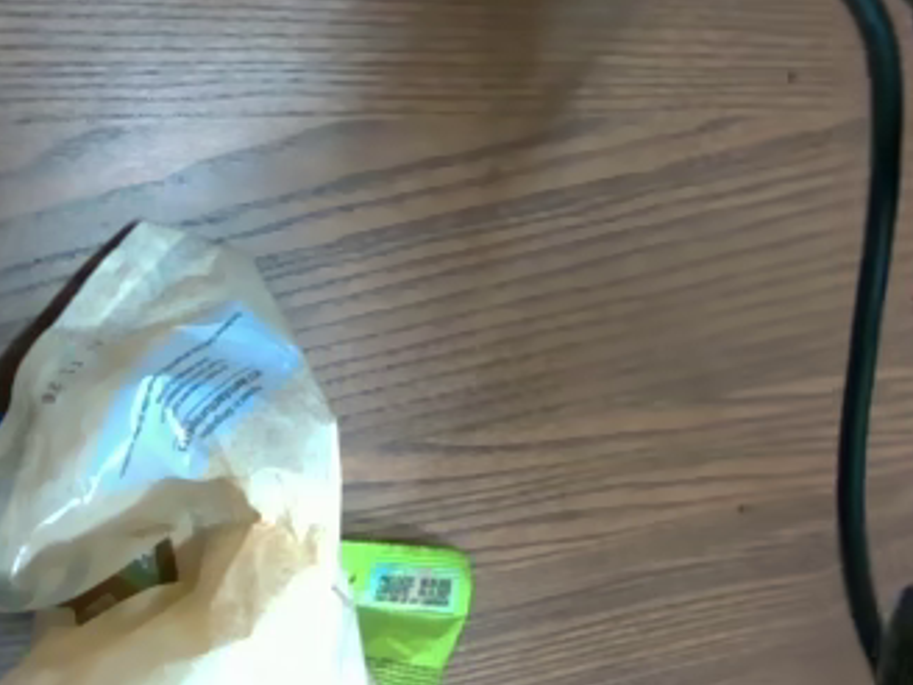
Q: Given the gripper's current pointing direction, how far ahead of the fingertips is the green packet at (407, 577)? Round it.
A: approx. 19cm
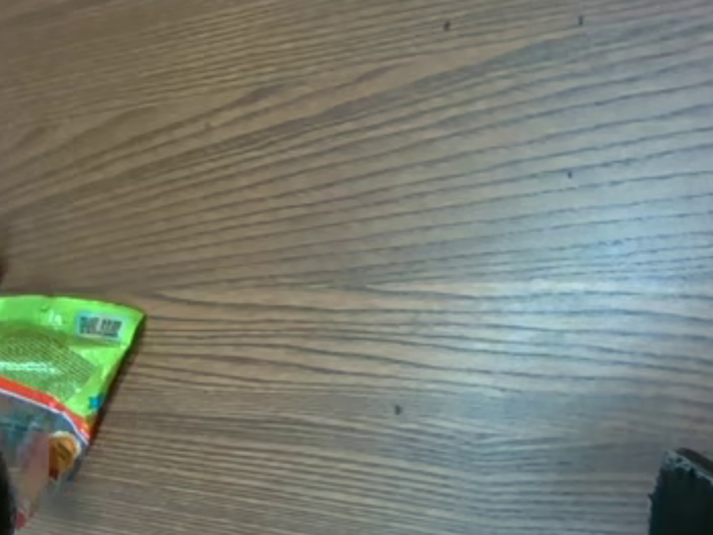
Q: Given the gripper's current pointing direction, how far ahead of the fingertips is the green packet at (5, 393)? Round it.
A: approx. 23cm
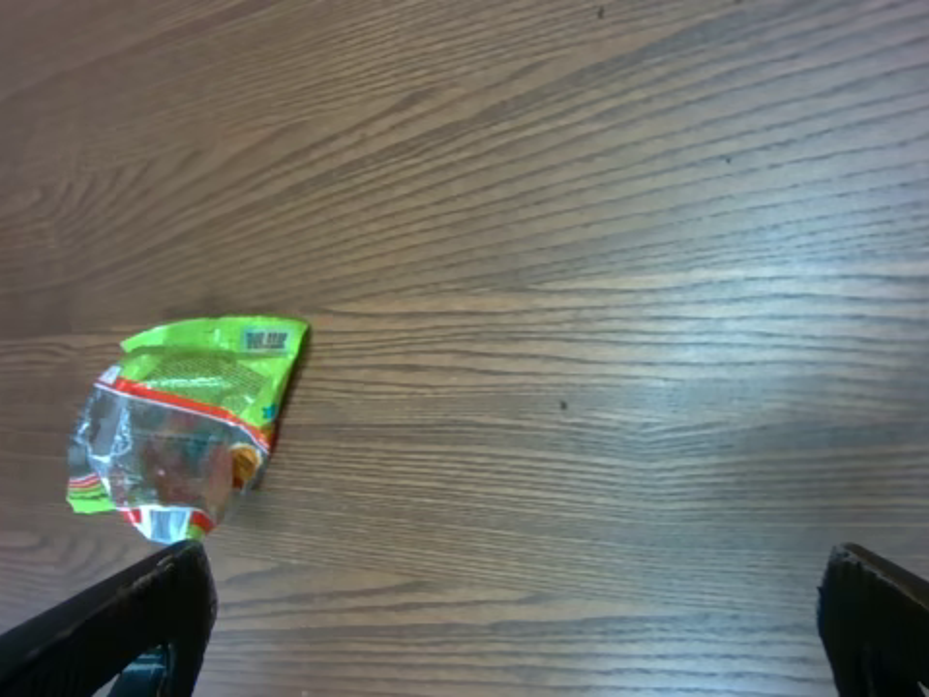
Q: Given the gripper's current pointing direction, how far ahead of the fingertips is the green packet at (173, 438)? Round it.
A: approx. 24cm
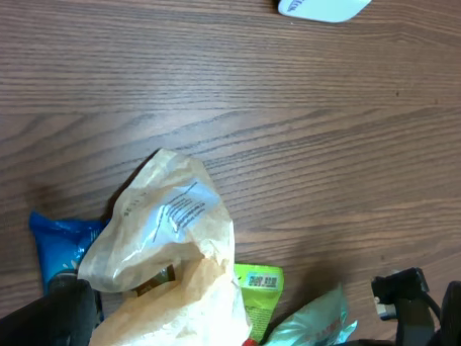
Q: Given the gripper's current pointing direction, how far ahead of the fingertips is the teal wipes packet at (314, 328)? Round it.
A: approx. 17cm
